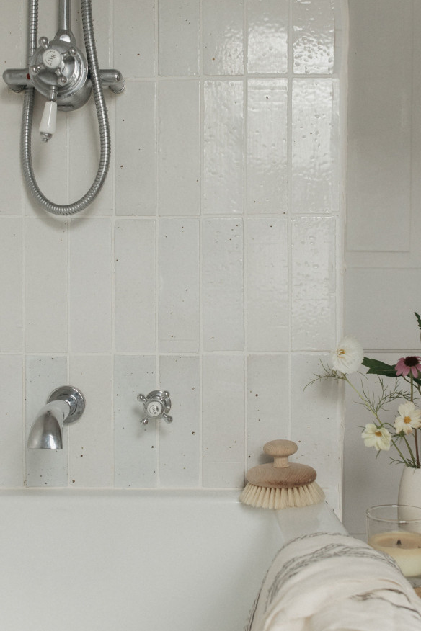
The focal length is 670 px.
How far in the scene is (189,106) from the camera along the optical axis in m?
1.14

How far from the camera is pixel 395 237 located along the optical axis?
1.77 metres

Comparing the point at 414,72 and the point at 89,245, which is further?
the point at 414,72

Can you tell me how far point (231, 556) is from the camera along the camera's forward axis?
110 centimetres

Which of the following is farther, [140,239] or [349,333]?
[349,333]

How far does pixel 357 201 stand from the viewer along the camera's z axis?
1.77m

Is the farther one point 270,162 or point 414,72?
point 414,72

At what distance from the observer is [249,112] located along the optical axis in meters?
1.14

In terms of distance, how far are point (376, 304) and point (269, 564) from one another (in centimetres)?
90

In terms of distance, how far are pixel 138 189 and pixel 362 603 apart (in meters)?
0.76

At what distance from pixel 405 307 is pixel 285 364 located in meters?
0.72

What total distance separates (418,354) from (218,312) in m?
0.82

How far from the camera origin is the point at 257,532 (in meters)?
1.10

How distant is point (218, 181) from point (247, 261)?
0.15m

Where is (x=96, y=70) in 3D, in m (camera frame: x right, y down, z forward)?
(-0.18, -0.39, 1.06)

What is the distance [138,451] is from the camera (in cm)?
119

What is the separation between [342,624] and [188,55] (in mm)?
903

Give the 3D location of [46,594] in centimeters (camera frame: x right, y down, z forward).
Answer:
(-27, 45, 111)

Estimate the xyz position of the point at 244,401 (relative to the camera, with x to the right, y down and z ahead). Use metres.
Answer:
(0.06, 0.15, 1.18)

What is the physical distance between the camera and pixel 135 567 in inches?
43.7

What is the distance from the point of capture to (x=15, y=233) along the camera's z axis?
1.17 meters
